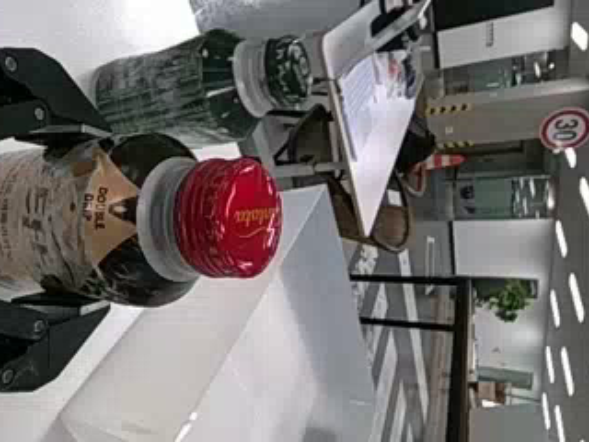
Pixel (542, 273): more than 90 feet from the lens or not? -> No.
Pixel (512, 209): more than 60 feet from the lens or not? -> No.
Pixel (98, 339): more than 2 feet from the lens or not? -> No.
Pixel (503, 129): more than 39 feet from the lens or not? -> No.
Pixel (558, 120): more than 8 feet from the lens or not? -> Yes.
